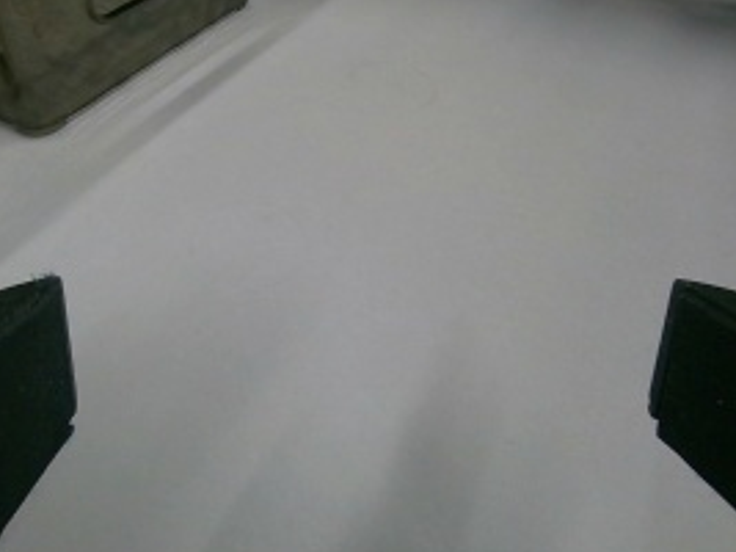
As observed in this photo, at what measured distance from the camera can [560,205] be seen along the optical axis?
0.237 m

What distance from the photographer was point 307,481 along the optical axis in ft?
0.484

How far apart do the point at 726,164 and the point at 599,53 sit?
3.70 inches

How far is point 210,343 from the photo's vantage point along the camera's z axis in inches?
6.61

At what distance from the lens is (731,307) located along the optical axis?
0.081 meters

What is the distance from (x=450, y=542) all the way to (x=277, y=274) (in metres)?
0.091

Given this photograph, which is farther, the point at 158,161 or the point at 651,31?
the point at 651,31

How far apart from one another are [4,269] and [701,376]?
177mm

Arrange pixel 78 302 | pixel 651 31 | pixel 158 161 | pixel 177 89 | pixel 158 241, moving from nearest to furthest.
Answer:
pixel 78 302, pixel 158 241, pixel 158 161, pixel 177 89, pixel 651 31

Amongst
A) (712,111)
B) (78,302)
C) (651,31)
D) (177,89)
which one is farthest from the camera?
(651,31)

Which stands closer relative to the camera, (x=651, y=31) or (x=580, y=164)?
(x=580, y=164)

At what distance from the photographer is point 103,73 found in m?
0.223

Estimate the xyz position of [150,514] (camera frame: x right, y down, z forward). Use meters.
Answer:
(-0.050, 0.055, 0.135)

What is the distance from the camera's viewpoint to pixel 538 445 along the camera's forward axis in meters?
0.166

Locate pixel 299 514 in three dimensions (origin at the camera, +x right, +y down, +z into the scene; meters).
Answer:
(-0.017, 0.056, 0.142)

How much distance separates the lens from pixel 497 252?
0.700ft

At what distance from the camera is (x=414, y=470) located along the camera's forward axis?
15.5 centimetres

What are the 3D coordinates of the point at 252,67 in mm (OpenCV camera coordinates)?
(-53, -95, 265)

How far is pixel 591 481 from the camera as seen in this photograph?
0.162 m

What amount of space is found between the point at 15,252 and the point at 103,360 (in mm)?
51

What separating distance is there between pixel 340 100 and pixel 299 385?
5.64 inches

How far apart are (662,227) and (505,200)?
61mm

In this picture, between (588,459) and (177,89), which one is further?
(177,89)
